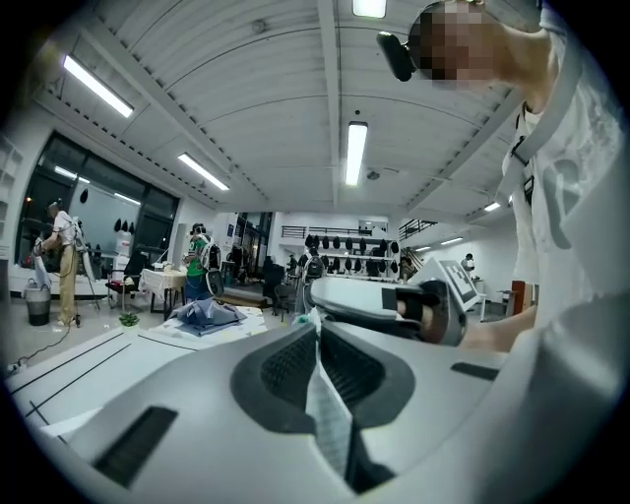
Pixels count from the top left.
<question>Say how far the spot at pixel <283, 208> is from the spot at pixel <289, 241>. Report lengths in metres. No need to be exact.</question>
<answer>2.4 m.</answer>
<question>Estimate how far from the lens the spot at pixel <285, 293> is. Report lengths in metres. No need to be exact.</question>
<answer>3.1 m.</answer>
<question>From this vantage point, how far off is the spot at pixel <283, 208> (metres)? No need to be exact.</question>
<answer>4.0 m.</answer>
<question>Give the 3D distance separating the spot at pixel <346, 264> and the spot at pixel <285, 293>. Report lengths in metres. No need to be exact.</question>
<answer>1.5 m.</answer>
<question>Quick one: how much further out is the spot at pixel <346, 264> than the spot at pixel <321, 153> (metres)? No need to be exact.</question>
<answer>1.0 m.</answer>
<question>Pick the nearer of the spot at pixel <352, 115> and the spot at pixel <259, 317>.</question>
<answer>The spot at pixel <259, 317>.</answer>
